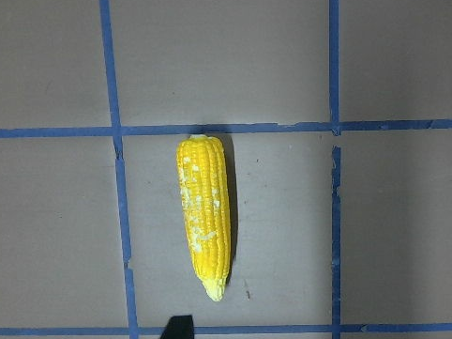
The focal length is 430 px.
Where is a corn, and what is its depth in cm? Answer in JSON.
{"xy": [200, 154], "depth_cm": 42.8}
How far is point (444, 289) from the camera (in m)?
0.503
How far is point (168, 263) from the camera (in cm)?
50.0
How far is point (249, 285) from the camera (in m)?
0.504
